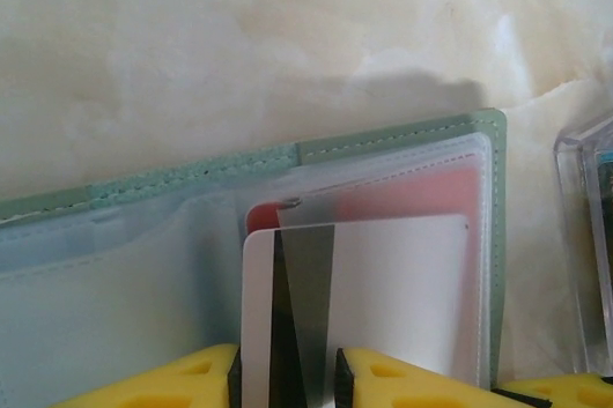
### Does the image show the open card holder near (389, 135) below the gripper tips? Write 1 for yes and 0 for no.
0.

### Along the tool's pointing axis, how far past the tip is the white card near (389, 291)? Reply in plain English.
The forward distance from the fingertips along the approach axis to the white card near (389, 291) is 0.9 centimetres.

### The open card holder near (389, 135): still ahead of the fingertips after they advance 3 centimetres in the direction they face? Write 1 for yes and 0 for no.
1

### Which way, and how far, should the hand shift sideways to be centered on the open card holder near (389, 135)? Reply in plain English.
In the left-right direction, the open card holder near (389, 135) is displaced from the claw by 2.4 centimetres right.

